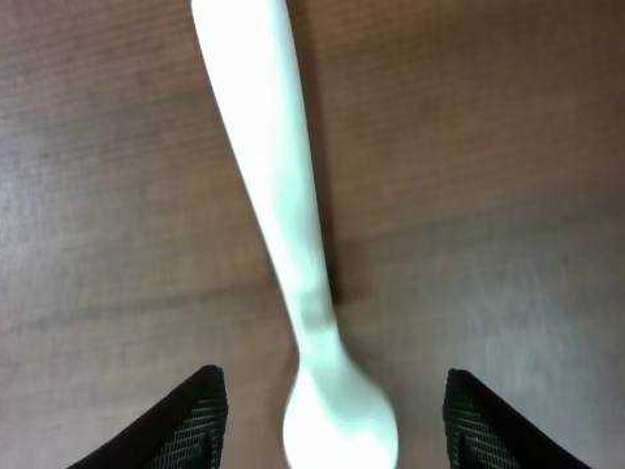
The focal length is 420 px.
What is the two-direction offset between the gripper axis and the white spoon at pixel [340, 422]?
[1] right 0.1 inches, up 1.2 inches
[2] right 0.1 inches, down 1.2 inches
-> 2
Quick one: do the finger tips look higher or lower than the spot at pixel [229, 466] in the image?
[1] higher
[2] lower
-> 1
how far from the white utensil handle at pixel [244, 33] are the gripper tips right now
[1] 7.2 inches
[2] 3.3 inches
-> 2
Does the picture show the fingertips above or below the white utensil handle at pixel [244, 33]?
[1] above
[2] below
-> 2
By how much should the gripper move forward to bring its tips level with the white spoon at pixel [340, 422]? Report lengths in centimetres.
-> 1.7 centimetres
